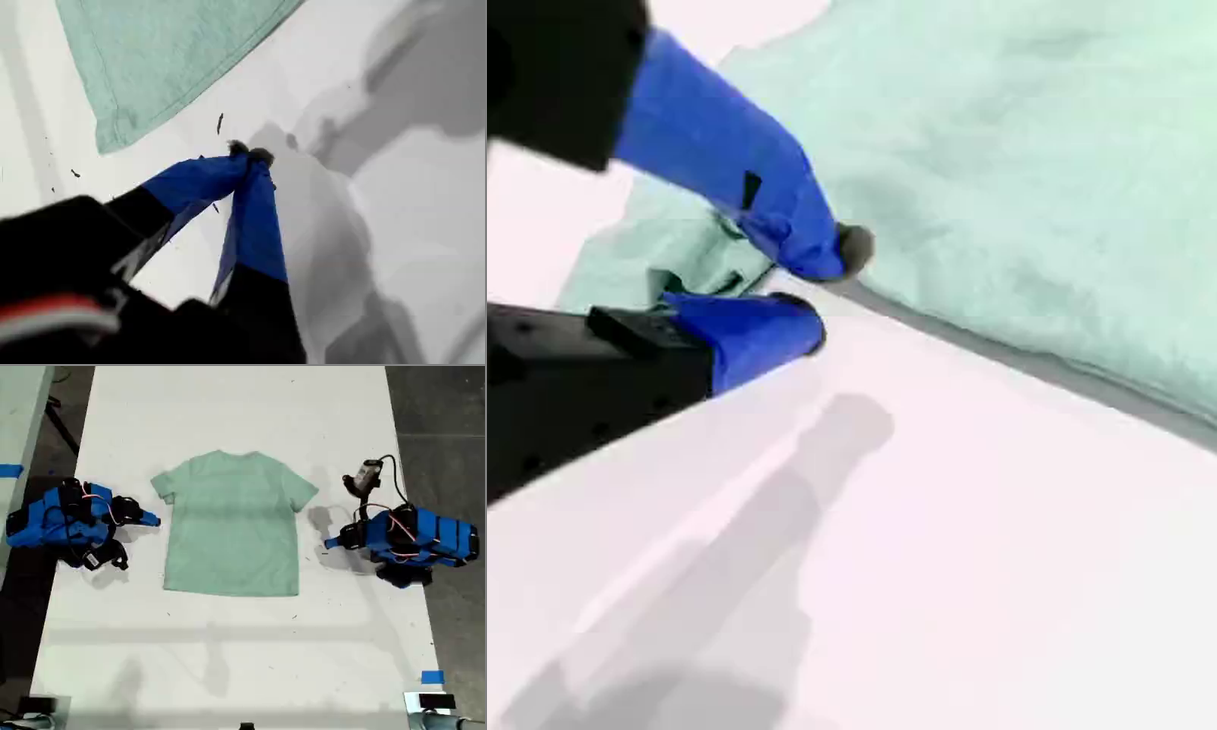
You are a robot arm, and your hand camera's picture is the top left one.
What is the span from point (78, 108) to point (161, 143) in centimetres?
8.6

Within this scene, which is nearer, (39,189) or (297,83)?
(297,83)

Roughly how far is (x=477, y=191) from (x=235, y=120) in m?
0.103

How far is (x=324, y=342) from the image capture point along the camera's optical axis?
0.547 ft

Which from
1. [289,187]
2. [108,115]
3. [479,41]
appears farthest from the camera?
[108,115]

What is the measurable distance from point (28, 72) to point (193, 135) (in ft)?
0.584

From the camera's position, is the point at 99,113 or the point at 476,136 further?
the point at 99,113

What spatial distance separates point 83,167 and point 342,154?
19.3cm

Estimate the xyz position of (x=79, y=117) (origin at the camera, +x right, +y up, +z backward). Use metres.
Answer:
(-0.113, 0.045, -0.264)

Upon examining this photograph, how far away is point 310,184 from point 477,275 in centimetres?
6.8

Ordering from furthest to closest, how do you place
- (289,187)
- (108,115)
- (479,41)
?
(108,115) → (289,187) → (479,41)

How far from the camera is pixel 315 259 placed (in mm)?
164

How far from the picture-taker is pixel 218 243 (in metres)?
0.200

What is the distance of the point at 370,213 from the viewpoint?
147 mm

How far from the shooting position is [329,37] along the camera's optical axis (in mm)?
146

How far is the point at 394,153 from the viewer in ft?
0.455

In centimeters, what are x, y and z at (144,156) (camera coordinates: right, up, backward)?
(-5.9, 1.6, -22.9)

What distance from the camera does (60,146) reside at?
0.279m

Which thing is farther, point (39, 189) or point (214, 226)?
point (39, 189)

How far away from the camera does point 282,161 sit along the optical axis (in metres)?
0.166

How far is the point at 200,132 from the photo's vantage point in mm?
198

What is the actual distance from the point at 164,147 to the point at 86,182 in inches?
3.29

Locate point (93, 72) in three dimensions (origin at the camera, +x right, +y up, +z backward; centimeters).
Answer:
(-9.7, 7.2, -24.8)
